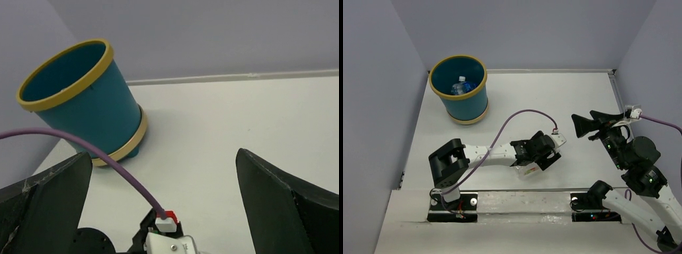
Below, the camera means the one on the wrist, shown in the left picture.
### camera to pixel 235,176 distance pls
The depth is 0.552 m.

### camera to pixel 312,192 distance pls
The depth is 0.084 m.

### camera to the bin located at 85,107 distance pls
The depth is 0.559 m.

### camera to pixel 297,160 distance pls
The depth is 0.525 m.

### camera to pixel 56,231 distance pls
The depth is 0.105 m.

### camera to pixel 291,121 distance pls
The depth is 0.598 m.

